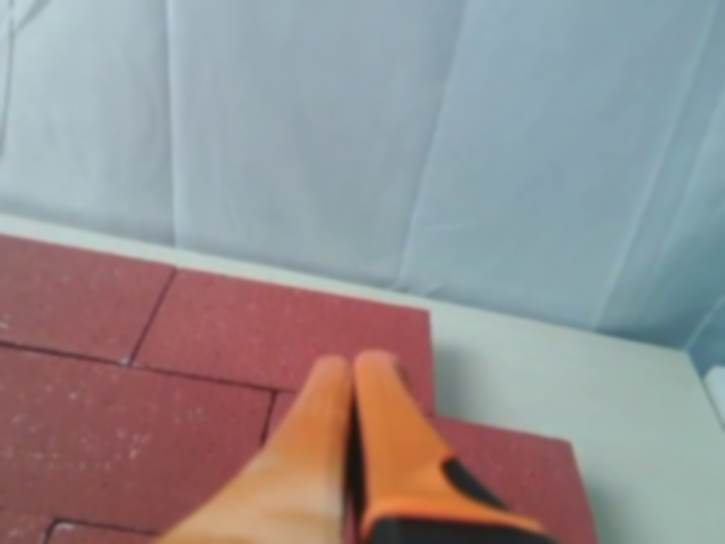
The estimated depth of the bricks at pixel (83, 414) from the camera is 0.443 m.
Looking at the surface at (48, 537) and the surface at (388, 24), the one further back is the surface at (388, 24).
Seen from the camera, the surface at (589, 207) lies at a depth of 0.571 m.
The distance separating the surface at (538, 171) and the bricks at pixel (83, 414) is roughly 0.414 m.
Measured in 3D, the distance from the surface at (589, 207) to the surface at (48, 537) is 0.487 m.
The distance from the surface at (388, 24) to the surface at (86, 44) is 0.265 m.
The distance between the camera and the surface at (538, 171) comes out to 0.553 m.
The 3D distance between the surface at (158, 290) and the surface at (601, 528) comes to 0.409 m.
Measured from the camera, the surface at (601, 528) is 0.504 m away.
